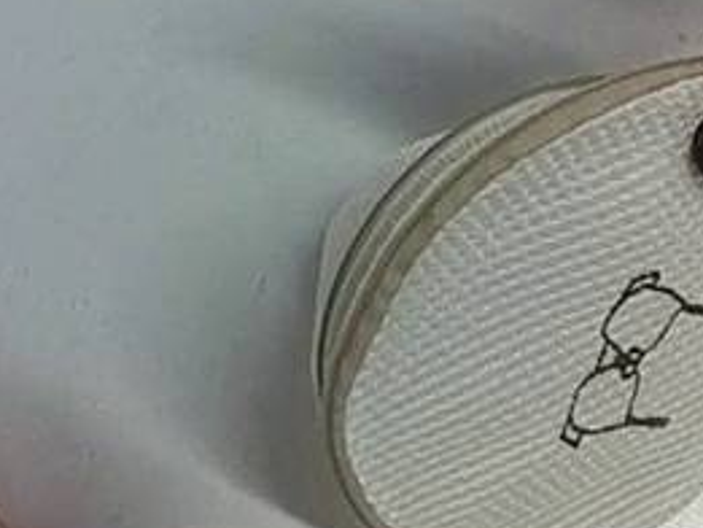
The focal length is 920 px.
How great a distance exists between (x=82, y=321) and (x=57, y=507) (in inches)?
3.35

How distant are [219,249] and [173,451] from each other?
9.3cm

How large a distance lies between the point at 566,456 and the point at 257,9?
288mm

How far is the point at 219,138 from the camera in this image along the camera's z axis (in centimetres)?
43.0

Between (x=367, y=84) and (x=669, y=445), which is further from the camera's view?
(x=367, y=84)

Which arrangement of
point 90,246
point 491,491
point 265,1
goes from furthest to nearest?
point 265,1 > point 90,246 > point 491,491

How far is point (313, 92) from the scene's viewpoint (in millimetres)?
432

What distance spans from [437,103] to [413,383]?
0.727ft

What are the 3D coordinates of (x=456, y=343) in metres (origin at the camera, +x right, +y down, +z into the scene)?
(0.026, 0.020, 0.228)

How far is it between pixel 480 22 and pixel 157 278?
19.7 cm

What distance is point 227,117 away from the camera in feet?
1.42

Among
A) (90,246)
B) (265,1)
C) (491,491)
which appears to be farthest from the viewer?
(265,1)

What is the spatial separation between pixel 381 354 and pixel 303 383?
0.17 m

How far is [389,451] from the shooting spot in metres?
0.24

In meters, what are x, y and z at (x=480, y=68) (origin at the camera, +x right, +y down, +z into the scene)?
(0.062, -0.092, 0.429)

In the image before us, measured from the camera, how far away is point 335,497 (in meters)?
0.37

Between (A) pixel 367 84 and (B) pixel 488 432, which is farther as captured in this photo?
(A) pixel 367 84

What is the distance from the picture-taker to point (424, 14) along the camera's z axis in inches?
17.38

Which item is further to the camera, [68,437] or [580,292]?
[68,437]

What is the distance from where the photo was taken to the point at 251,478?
1.239ft

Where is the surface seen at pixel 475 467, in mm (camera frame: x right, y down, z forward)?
(35, 57, 251)

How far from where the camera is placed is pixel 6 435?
1.281ft

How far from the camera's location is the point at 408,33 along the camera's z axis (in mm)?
439
